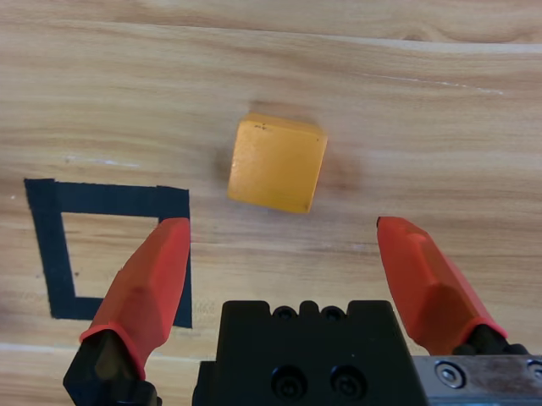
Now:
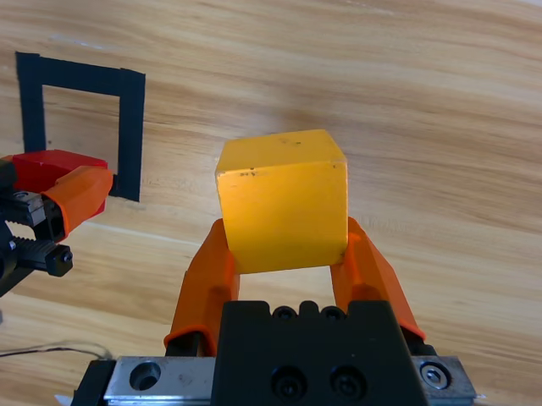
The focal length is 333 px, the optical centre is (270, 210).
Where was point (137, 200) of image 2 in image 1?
[190, 326]
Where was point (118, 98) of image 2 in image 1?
[156, 219]
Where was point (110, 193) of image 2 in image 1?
hidden
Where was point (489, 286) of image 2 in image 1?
out of view
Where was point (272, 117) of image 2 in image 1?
[350, 224]
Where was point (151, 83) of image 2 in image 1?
[196, 199]
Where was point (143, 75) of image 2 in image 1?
[186, 191]
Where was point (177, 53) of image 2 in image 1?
[227, 163]
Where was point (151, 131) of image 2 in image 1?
[201, 252]
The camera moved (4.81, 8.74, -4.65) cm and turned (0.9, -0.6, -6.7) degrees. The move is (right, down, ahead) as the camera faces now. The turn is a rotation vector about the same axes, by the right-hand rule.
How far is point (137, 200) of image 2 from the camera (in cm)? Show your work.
Match in image 1: (190, 326)
Lens distortion: small
With the camera's turn undone = (190, 326) rotated by (-0.9, 0.6, 6.7) degrees = (180, 322)
Shift in y = 322 - 200 = 122 px
Pixels from centre = 322 - 210 = 112 px
Depth = (focal length * move down - pixels from centre * move ahead) / shift = (333 * 8.74 - 112 * (-4.65)) / 122 = (2910.42 - (-520.8)) / 122 = 3431.22 / 122 = 28.1 cm
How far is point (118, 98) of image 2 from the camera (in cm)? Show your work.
Match in image 1: (156, 219)
Lens distortion: small
With the camera's turn undone = (156, 219) rotated by (-0.9, 0.6, 6.7) degrees = (159, 211)
Shift in y = 211 - 98 = 113 px
Pixels from centre = 211 - 210 = 1 px
Depth = (focal length * move down - pixels from centre * move ahead) / shift = (333 * 8.74 - 1 * (-4.65)) / 113 = (2910.42 - (-4.65)) / 113 = 2915.07 / 113 = 25.8 cm
